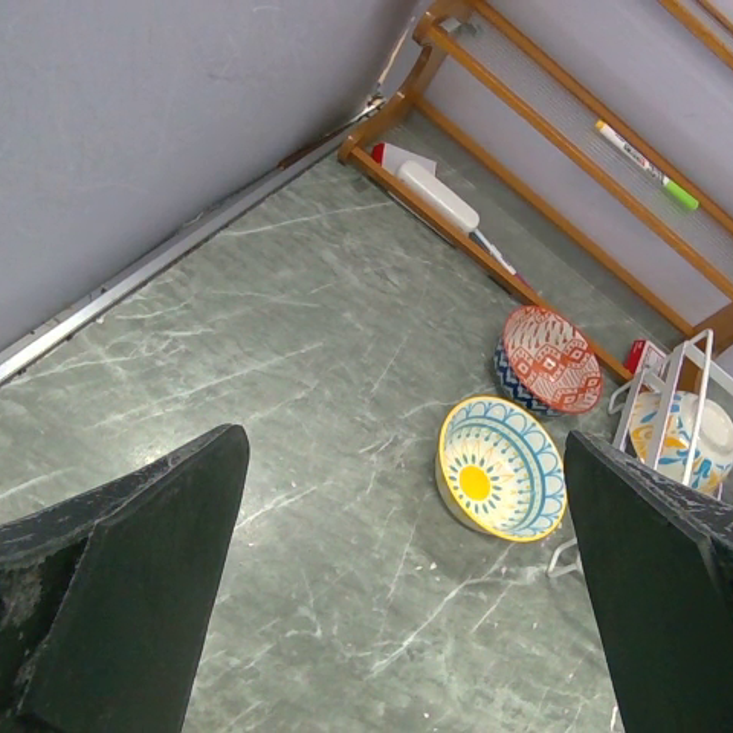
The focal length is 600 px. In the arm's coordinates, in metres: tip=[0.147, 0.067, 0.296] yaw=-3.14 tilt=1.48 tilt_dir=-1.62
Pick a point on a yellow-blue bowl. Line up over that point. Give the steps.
Yellow-blue bowl: pixel (497, 461)
Going straight down, the gripper lands at: (177, 634)
Gap right in the picture ≈ 0.232 m
Gap up in the picture ≈ 0.163 m
Picture right, in the arm's axes = (cos(yaw), sin(yaw)) = (cos(-3.14), sin(-3.14)) = (-1.000, -0.002)
Picture up, in the arm's axes = (-sin(yaw), cos(yaw)) = (0.002, -1.000)
Move = gap right × picture right + gap up × picture up = 0.232 × (-1.000, -0.002) + 0.163 × (0.002, -1.000) = (-0.232, -0.163) m
Target = tip + move = (0.147, 0.067) + (-0.232, -0.163) = (-0.085, -0.096) m
Length of the move = √((-0.232)² + (-0.163)²) = 0.284 m
Already lined up (within 0.02 m)? 0.284 ≥ 0.02, so no
